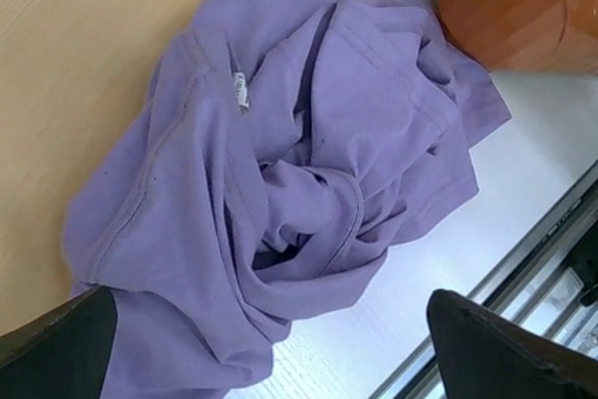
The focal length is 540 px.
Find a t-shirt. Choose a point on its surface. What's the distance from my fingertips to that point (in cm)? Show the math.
Where the fingertips would meet: at (275, 304), depth ≈ 14.9 cm
T-shirt: at (281, 202), depth ≈ 28.9 cm
Forward = object depth − fingertip depth = 28.9 − 14.9 = 14.0 cm
Right of the fingertips ≈ 0.1 cm
Down from the fingertips ≈ -3.6 cm
Total distance = √(forward² + right² + down²) = √(14.0² + 0.1² + (-3.6)²) = 14.5 cm
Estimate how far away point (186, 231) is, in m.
0.270
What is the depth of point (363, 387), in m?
0.387
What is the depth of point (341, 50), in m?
0.325
